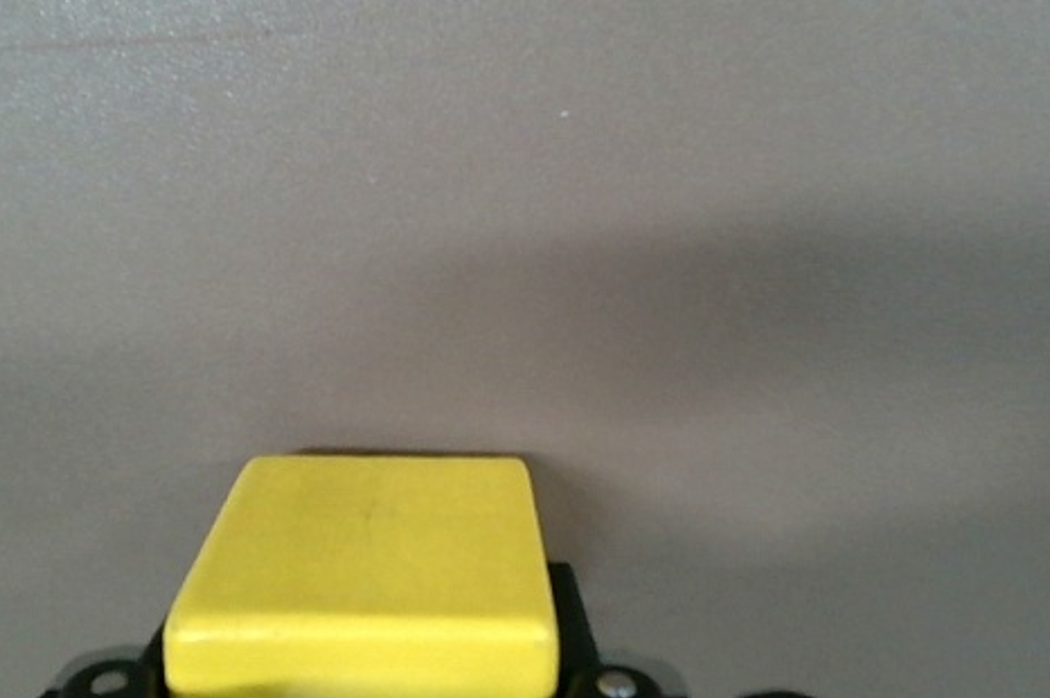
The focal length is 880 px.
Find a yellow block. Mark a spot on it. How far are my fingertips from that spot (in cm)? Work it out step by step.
Where the fingertips would meet: at (392, 611), depth ≈ 16.4 cm
Yellow block: at (361, 615), depth ≈ 11.1 cm
Forward = object depth - fingertip depth = 11.1 - 16.4 = -5.3 cm
Right of the fingertips ≈ 0.0 cm
Down from the fingertips ≈ -1.9 cm
Straight-line distance = √(forward² + right² + down²) = √((-5.3)² + 0.0² + (-1.9)²) = 5.6 cm
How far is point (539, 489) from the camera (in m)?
0.162
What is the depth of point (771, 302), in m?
0.151
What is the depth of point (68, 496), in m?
0.174
